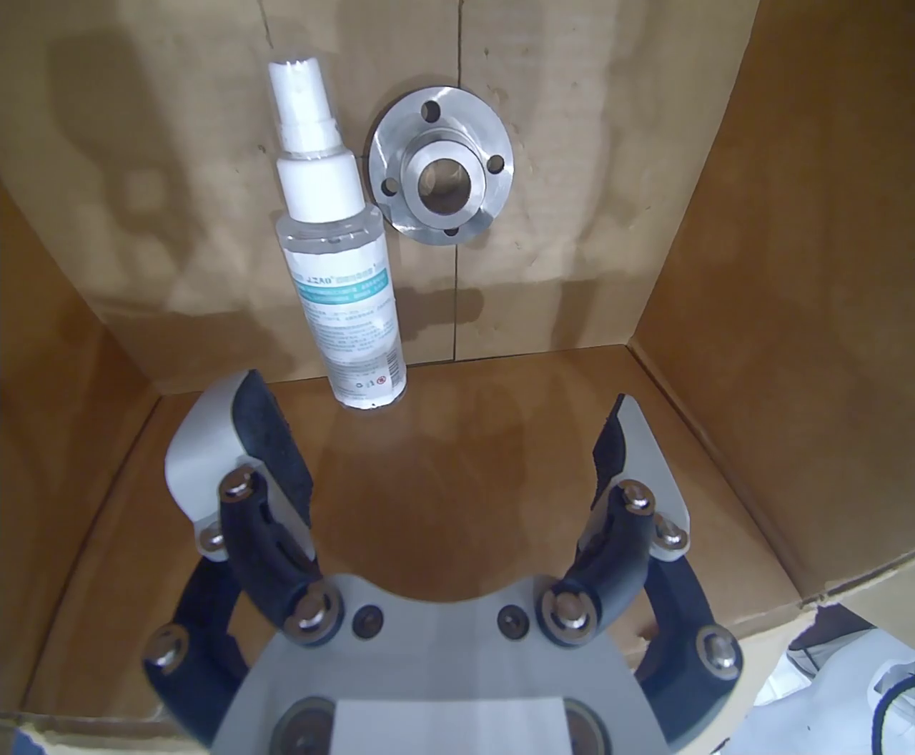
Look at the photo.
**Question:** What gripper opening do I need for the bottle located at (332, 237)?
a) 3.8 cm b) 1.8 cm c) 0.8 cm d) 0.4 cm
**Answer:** a

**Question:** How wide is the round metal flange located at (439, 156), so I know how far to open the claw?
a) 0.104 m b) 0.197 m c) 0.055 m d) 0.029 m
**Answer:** c

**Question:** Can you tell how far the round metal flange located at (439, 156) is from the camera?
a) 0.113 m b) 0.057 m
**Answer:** a

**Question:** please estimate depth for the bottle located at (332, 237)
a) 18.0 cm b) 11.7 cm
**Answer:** b

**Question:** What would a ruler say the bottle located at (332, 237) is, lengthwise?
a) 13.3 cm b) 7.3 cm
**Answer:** a

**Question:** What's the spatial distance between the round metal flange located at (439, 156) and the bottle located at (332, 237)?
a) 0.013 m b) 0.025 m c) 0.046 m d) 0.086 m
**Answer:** c

